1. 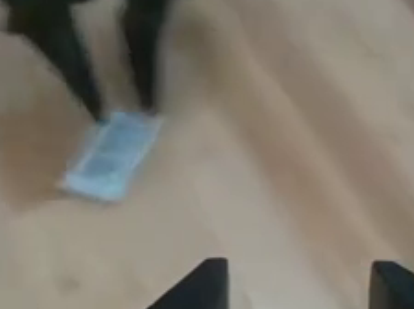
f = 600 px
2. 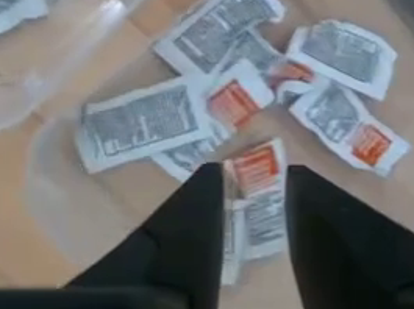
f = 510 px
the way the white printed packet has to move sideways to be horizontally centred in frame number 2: left.
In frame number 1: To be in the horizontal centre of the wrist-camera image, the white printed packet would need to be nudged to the right.
